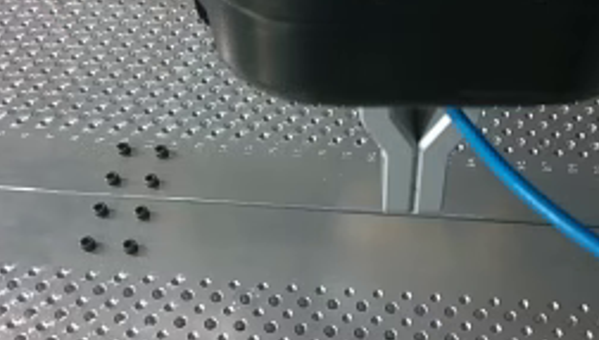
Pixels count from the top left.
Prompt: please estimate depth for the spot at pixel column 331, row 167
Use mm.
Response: 569 mm

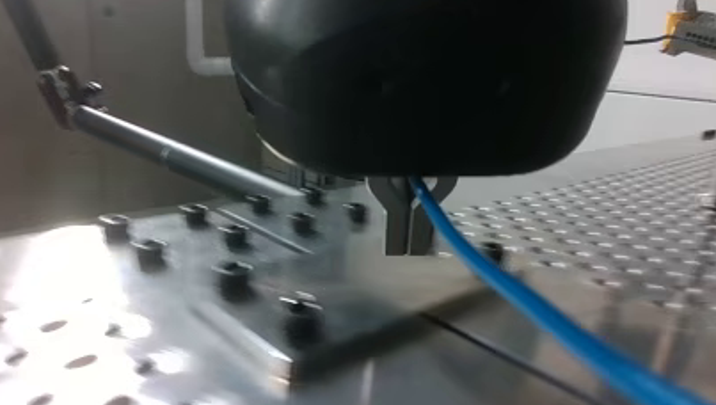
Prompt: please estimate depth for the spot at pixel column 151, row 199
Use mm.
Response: 2422 mm

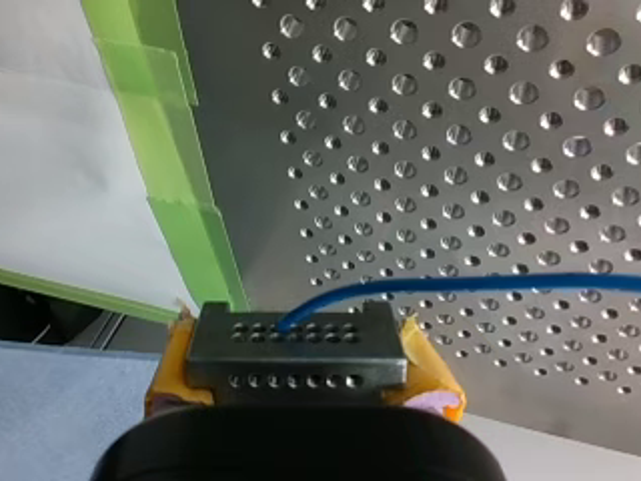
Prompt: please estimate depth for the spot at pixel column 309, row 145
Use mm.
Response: 259 mm

